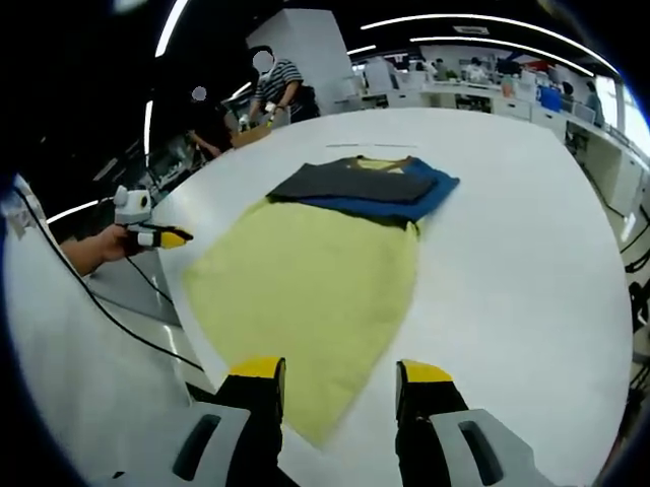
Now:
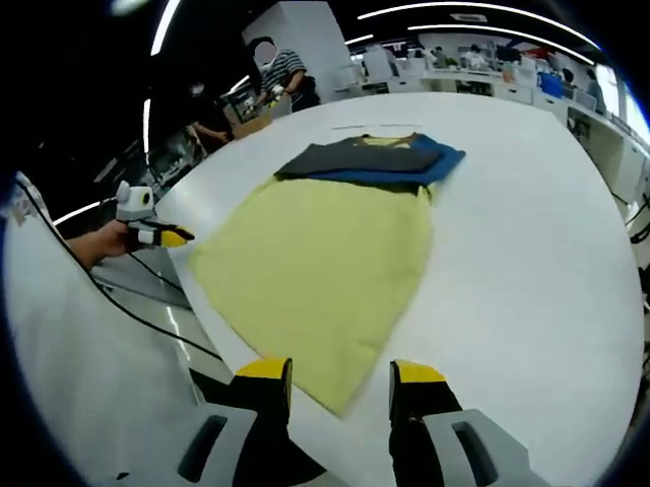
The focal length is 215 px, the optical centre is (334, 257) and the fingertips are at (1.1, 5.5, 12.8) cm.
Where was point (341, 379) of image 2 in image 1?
[321, 414]
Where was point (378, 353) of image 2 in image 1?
[357, 391]
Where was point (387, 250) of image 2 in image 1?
[371, 289]
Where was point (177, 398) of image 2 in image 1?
[173, 407]
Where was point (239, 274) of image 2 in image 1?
[230, 299]
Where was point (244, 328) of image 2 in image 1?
[231, 354]
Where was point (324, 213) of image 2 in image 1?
[312, 245]
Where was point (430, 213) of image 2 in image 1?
[417, 249]
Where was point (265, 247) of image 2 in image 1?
[255, 274]
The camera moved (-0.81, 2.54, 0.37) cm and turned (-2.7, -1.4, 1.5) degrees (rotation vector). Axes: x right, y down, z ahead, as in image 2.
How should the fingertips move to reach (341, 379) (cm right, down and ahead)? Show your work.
Match in image 1: (321, 414)
Lens distortion: too large to triangulate
Depth by eye: about 13.5 cm
Right of the camera: about 0.5 cm
Down from the camera: about 8.6 cm
From the fingertips = (right, down, depth) - fingertips = (0.5, 8.6, 13.5) - (1.1, 5.5, 12.8) = (-0.6, 3.1, 0.7) cm
If I closed now, would that point be between the fingertips? no
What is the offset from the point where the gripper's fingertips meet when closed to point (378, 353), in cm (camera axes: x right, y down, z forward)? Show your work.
Match in image 1: (357, 391)
Lens distortion: too large to triangulate
Depth by eye: about 13.9 cm
Right of the camera: about 3.1 cm
Down from the camera: about 6.8 cm
From the fingertips = (right, down, depth) - fingertips = (3.1, 6.8, 13.9) - (1.1, 5.5, 12.8) = (2.0, 1.3, 1.1) cm
If I closed now, would that point be between the fingertips? maybe
